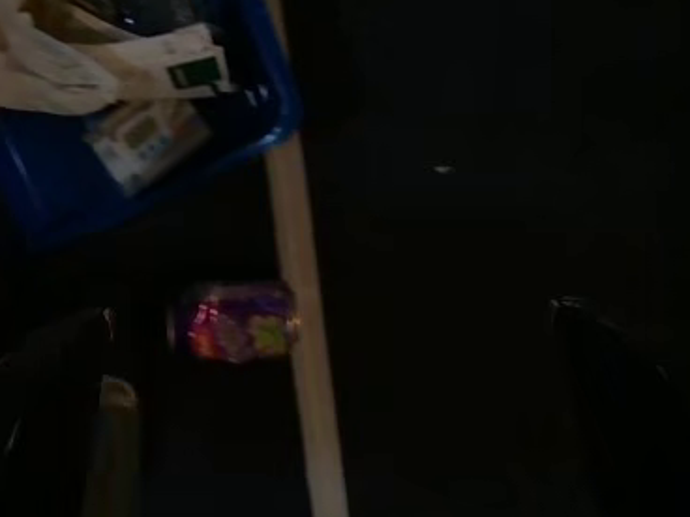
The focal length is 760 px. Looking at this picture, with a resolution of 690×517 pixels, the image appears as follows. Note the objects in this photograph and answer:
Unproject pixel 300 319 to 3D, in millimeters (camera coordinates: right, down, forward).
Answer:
(-34, 46, 586)

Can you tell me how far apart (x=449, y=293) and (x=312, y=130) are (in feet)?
0.541

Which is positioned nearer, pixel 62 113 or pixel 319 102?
pixel 62 113

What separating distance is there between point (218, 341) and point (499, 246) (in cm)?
23.1

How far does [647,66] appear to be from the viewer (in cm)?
61.0

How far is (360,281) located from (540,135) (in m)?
0.180

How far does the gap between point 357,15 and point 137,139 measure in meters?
0.190

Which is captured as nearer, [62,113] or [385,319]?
[62,113]

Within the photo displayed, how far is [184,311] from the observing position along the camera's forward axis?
1.785ft

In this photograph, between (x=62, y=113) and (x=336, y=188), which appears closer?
(x=62, y=113)

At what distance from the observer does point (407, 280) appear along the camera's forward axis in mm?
599

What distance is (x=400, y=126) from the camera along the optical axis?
0.582 meters

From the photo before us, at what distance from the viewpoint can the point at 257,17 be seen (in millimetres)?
464

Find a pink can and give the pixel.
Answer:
(235, 317)

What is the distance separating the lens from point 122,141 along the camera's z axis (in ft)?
1.717

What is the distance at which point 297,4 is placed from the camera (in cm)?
55.9

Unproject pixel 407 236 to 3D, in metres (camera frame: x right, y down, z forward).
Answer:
(0.048, -0.017, 0.594)

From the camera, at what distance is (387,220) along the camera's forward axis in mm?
590
